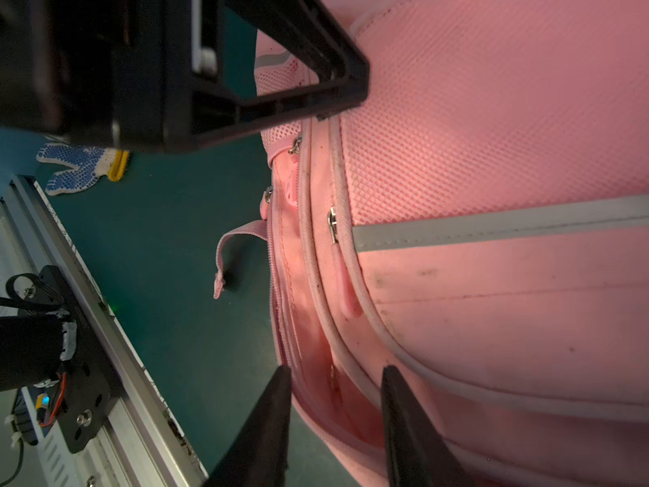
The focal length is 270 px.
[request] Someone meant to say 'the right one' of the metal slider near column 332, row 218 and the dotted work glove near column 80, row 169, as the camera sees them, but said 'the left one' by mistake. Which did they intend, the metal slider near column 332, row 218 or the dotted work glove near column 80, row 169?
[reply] the metal slider
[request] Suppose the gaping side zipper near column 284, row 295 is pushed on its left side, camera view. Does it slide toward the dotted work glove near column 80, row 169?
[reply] no
